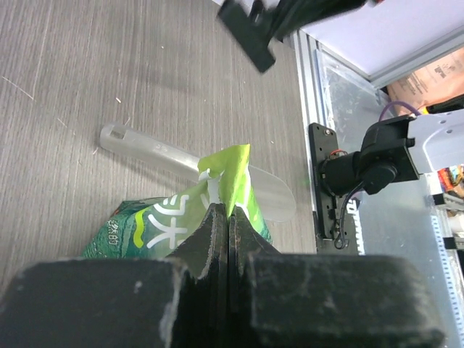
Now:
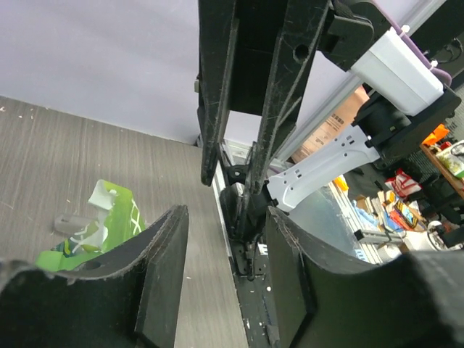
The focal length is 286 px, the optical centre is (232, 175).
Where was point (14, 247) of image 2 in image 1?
[37, 168]
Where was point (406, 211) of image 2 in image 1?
[454, 167]
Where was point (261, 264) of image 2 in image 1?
[347, 227]
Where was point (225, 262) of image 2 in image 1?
[308, 219]
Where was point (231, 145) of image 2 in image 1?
[325, 52]
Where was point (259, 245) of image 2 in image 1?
[346, 200]
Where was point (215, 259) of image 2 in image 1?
[299, 214]
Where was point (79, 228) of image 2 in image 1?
[136, 151]
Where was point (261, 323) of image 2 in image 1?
hidden
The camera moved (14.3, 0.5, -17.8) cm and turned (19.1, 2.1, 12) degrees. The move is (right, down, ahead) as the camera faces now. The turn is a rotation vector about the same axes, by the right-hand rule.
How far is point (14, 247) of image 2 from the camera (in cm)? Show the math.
Match in image 1: (37, 168)
Lens distortion: small
Without the rotation = (37, 168) rotated by (-19.1, -2.1, -12) degrees = (19, 314)
Parallax in y = 314 - 247 = 67 px
Pixels from centre = 314 - 175 = 139 px
Depth = (focal length × move down - pixels from centre × move ahead) / parallax = (286 × 0.5 - 139 × (-17.8)) / 67 = (143 - (-2474.2)) / 67 = 2617.2 / 67 = 39.1 cm
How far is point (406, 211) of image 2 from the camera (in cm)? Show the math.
Match in image 1: (454, 167)
Lens distortion: small
Without the rotation = (454, 167) rotated by (-19.1, -2.1, -12) degrees = (445, 217)
Parallax in x = 445 - 406 = 39 px
Pixels from centre = 445 - 232 = 213 px
Depth = (focal length × move right - pixels from centre × move ahead) / parallax = (286 × 14.3 - 213 × (-17.8)) / 39 = (4089.8 - (-3791.4)) / 39 = 7881.2 / 39 = 202.1 cm
